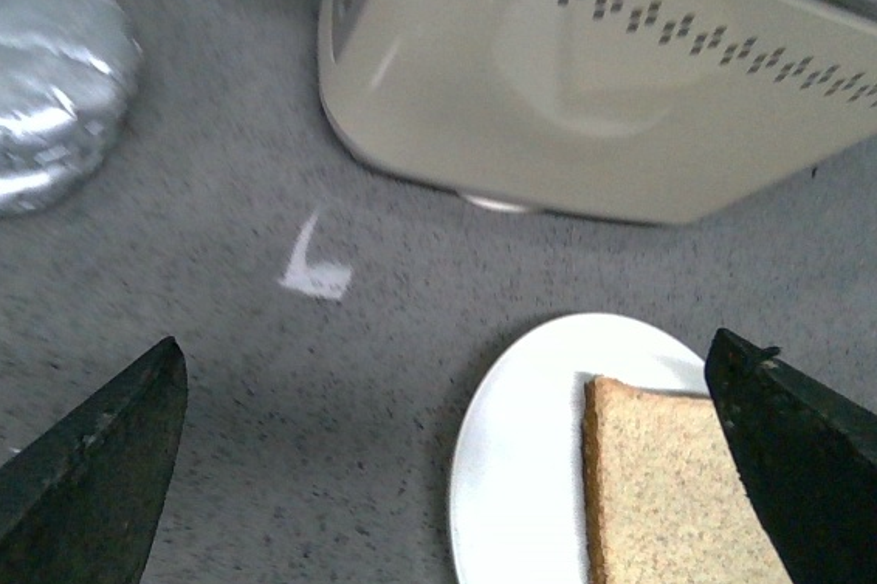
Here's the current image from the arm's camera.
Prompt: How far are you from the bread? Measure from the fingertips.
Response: 24.2 cm

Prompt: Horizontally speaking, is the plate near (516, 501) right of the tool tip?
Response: yes

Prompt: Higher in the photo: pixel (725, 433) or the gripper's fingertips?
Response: the gripper's fingertips

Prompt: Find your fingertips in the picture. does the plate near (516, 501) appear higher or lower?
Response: lower

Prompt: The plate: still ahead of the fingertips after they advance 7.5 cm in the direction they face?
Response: yes

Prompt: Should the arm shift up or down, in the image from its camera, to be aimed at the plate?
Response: down

